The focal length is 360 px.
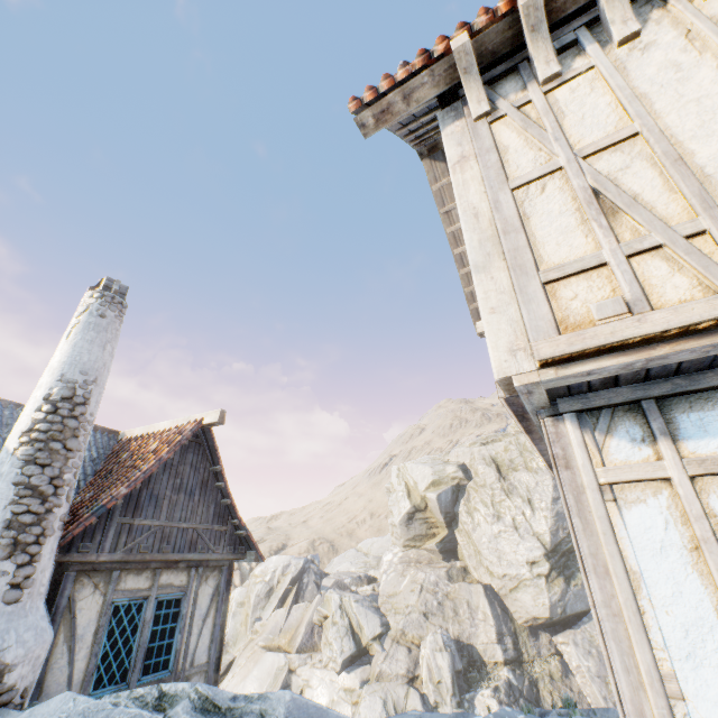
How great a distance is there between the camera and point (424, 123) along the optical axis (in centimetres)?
495

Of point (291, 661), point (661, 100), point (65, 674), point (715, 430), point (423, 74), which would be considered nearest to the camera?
point (715, 430)

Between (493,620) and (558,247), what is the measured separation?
103 ft

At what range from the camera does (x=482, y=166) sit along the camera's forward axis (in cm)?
291

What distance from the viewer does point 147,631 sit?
6.69 m

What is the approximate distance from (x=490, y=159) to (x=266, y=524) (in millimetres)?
84976

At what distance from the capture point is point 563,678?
22969 mm

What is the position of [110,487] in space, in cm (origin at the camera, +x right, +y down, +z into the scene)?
(-475, 246, 686)

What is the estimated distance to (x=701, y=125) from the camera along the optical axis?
7.07 ft

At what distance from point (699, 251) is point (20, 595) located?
310 inches

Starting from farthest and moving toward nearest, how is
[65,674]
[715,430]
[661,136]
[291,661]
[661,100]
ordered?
[291,661]
[65,674]
[661,100]
[661,136]
[715,430]

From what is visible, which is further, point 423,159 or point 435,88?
point 423,159

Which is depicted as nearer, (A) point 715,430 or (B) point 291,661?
(A) point 715,430

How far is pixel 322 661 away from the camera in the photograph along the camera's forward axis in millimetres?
25484

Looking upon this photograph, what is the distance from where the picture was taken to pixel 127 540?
661 centimetres

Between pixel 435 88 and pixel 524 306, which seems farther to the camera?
pixel 435 88

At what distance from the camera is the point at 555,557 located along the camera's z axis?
2680 cm

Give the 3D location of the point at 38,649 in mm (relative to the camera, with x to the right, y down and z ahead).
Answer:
(-4252, 3850, 4766)

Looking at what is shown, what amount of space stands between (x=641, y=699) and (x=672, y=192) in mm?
2681

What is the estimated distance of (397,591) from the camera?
29797 millimetres

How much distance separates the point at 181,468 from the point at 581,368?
8221mm

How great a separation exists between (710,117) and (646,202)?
2.12ft

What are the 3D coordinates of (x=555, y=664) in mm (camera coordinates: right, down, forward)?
(12974, 20145, 23656)
